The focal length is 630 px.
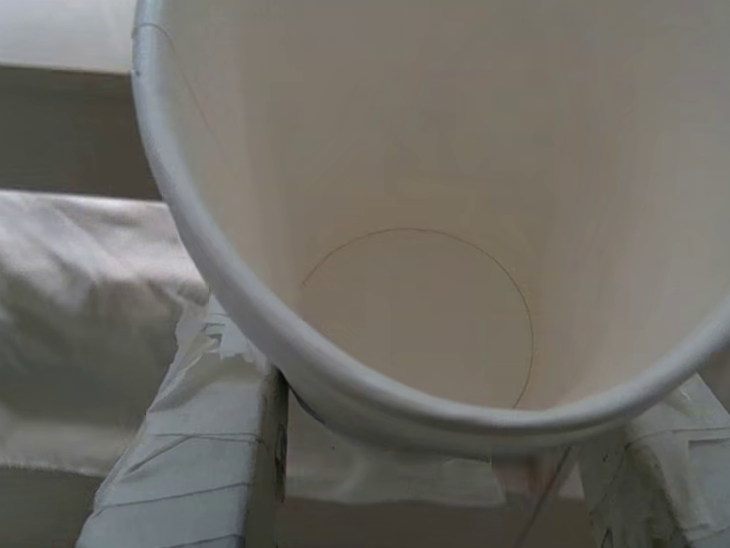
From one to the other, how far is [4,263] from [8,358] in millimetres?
116

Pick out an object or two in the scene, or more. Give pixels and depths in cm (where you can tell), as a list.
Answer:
- white cloth (32, 337): 74.3 cm
- small white paper cup (473, 191)

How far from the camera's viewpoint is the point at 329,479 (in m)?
0.740

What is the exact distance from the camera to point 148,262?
72.7cm

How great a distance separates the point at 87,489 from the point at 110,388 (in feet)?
0.468

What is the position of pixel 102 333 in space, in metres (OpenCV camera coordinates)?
(-0.302, 0.069, 0.734)

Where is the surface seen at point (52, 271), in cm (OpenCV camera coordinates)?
(-35.4, -0.3, 72.5)

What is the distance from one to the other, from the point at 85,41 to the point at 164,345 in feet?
1.286

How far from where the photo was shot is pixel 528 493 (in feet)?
2.412

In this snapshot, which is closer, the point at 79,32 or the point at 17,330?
the point at 79,32

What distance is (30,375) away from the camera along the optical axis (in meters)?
0.759

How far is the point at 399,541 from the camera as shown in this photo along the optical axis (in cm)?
84.6

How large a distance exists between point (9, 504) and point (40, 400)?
0.198m

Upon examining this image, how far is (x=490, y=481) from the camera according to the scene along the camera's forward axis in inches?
28.84

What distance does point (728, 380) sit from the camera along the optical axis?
0.703 m

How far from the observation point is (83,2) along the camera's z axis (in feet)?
1.506

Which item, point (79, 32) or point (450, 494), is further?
point (450, 494)
